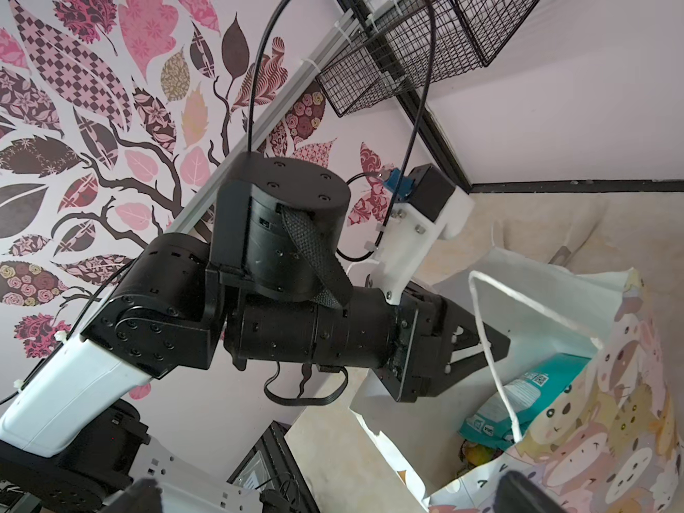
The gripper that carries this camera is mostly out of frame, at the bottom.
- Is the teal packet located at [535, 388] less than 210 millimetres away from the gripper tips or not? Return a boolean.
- false
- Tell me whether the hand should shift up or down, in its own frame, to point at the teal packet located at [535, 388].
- down
